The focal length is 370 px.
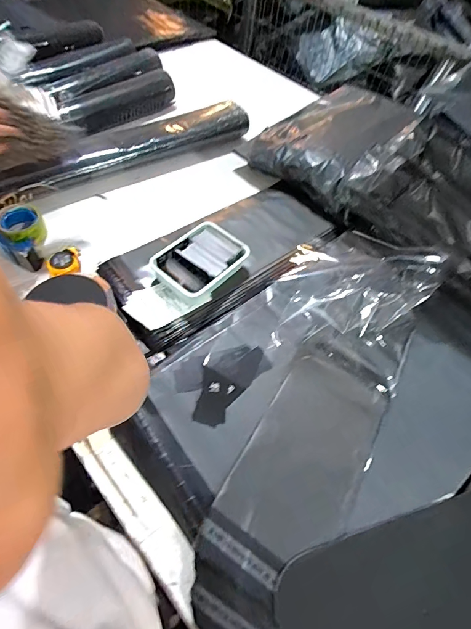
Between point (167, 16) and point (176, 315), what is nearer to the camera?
point (176, 315)

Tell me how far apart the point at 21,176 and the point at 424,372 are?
88.3 cm

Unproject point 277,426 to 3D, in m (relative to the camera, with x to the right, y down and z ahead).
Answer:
(0.063, 0.167, 0.572)

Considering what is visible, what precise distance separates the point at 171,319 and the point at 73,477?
29.4 cm

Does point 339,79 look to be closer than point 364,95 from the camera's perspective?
No

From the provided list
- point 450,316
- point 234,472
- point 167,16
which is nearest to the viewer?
point 234,472

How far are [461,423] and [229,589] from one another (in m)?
0.414

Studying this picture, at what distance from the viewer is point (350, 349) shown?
0.636 meters

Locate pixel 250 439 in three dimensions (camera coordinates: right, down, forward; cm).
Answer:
(2.2, 18.3, 55.7)

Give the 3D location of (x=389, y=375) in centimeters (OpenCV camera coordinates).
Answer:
(25.5, 9.9, 63.4)

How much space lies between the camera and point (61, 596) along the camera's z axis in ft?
0.754

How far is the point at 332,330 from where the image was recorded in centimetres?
64.1

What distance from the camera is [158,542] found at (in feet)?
1.654

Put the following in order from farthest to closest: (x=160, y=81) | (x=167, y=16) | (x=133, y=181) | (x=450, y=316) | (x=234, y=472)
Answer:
(x=167, y=16)
(x=160, y=81)
(x=133, y=181)
(x=450, y=316)
(x=234, y=472)

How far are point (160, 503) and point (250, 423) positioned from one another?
169 mm

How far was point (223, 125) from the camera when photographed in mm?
959

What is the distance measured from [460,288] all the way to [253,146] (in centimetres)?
58.2

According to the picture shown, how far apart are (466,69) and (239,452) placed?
674 mm

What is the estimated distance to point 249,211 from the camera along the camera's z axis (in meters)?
0.837

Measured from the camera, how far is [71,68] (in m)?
1.007

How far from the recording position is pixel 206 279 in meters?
0.685

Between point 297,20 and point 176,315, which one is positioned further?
point 297,20

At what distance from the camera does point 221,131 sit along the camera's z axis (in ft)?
3.153
